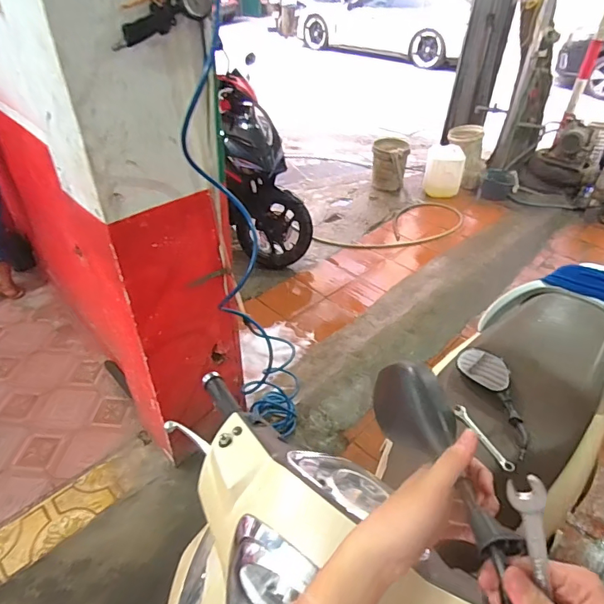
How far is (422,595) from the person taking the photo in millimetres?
469

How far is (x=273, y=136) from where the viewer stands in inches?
95.00

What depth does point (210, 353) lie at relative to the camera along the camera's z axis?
4.866ft

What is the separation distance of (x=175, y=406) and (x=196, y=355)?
20.5 centimetres

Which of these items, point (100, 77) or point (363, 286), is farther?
point (363, 286)

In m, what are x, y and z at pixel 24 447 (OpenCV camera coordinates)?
(-1.091, 0.570, 1.724)

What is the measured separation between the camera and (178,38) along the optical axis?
93.6 cm

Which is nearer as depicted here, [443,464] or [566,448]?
[443,464]

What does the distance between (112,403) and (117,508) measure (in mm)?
597

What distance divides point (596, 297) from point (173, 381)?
128.9cm

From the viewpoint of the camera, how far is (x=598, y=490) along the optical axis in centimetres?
169.8

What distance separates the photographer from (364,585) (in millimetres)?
345

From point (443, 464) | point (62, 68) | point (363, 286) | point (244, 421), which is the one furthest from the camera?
point (363, 286)

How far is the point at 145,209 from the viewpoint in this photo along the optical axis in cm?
108.5

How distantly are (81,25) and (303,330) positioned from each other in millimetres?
1737

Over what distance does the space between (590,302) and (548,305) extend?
105mm

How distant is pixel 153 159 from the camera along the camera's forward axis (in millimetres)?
1027

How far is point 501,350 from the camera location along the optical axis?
103.6 cm

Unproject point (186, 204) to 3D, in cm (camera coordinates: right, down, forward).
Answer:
(-30.7, -25.8, 116.6)

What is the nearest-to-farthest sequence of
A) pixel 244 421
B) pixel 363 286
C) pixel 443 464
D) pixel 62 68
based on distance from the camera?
pixel 443 464 → pixel 244 421 → pixel 62 68 → pixel 363 286

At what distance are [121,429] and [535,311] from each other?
157.8 centimetres

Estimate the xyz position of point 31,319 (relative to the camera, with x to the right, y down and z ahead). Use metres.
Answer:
(-1.460, 0.095, 2.368)

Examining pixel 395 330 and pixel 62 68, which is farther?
pixel 395 330
